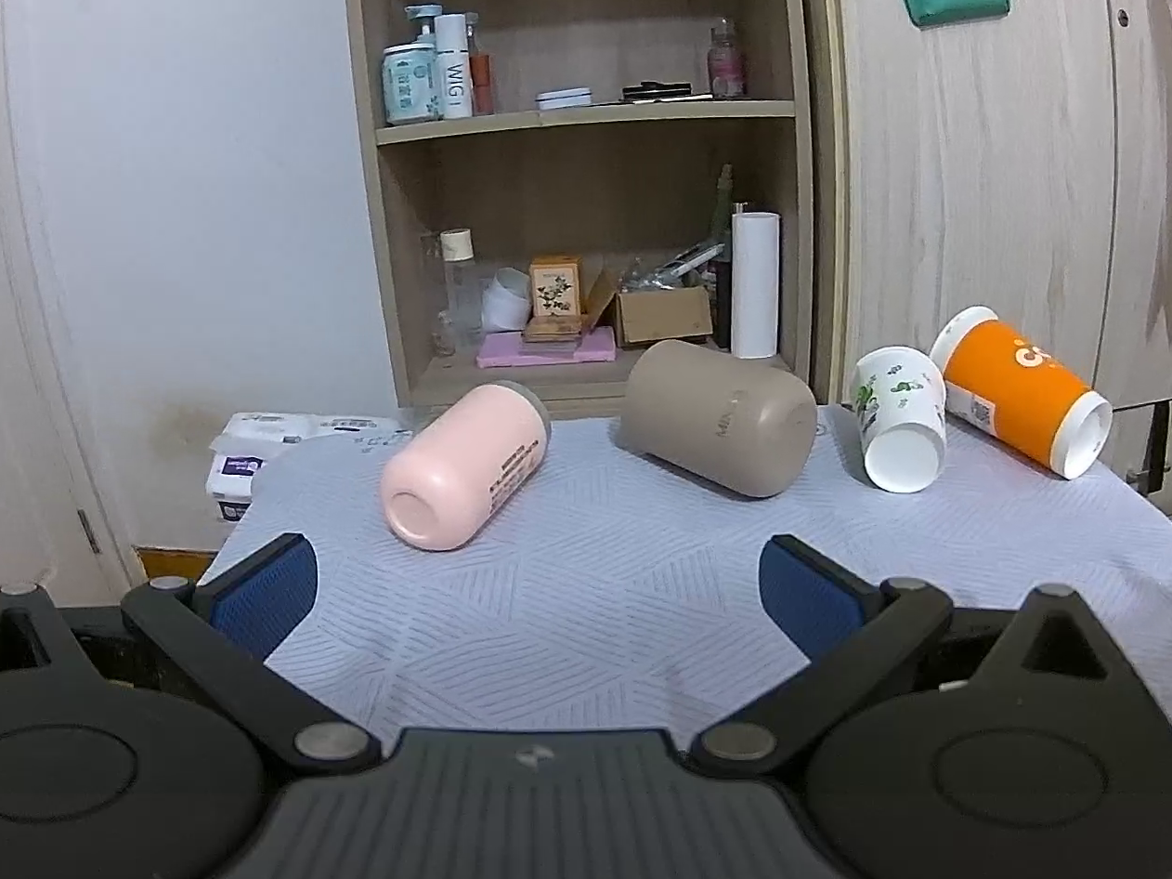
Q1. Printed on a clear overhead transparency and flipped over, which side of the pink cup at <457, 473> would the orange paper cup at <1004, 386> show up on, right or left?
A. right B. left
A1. B

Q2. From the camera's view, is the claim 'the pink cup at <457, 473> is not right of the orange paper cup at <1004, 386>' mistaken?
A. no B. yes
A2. A

